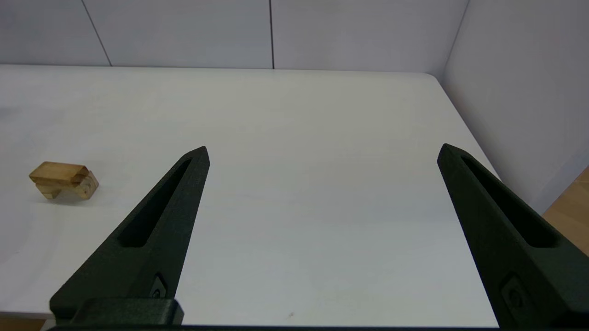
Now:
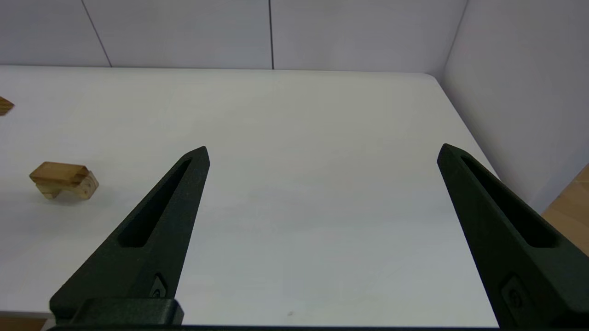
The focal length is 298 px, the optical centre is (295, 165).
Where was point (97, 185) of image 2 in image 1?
[97, 185]
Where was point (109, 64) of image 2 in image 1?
[109, 63]
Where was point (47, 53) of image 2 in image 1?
[47, 52]
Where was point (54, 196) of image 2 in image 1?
[54, 196]
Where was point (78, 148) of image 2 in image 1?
[78, 148]
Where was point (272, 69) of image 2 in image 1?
[273, 68]
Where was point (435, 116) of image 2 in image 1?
[435, 116]
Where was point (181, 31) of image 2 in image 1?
[181, 30]
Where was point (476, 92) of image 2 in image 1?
[477, 92]
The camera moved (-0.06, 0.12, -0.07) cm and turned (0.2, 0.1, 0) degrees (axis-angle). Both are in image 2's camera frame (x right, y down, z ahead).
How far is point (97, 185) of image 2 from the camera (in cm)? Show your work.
Same point in image 1: (97, 185)
Lens distortion: small
With the camera's turn undone = (97, 185) rotated by (-0.2, -0.1, 0) degrees = (96, 186)
Parallax in x = 96 - 97 = -1 px, too small to triangulate
Depth by eye ~ 44.8 cm
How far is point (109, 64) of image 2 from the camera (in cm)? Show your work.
Same point in image 1: (109, 63)
Lens distortion: small
With the camera's turn undone = (109, 63) rotated by (-0.2, -0.1, 0) degrees = (108, 64)
Parallax in x = 108 - 109 = -1 px, too small to triangulate
Depth by eye ~ 77.2 cm
